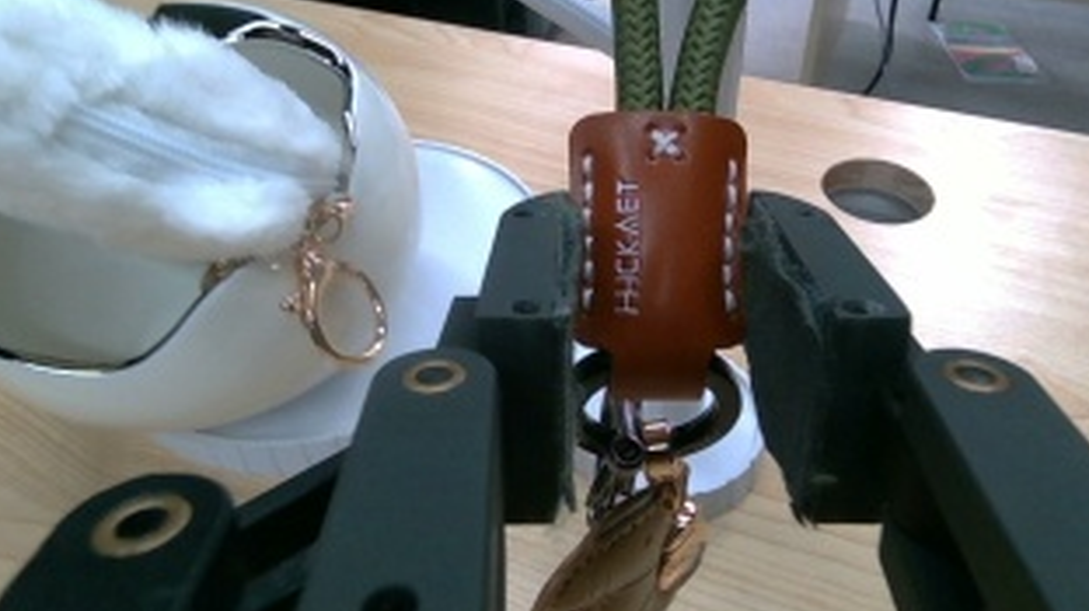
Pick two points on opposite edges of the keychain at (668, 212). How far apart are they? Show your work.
Actual span: about 2.2 cm
Edges: (576, 201), (742, 222)
Span in pixels = sqrt((742 - 576)^2 + (222 - 201)^2) = 167 px
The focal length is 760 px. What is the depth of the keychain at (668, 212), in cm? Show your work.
Distance = focal length * actual span / span in pixels = 760 * 2.2 / 167 = 10.0 cm
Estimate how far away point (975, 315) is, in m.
0.29
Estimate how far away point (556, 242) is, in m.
0.09
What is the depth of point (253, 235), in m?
0.15
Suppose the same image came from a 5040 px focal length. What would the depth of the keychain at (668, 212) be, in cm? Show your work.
Distance = focal length * actual span / span in pixels = 5040 * 2.2 / 167 = 66.4 cm
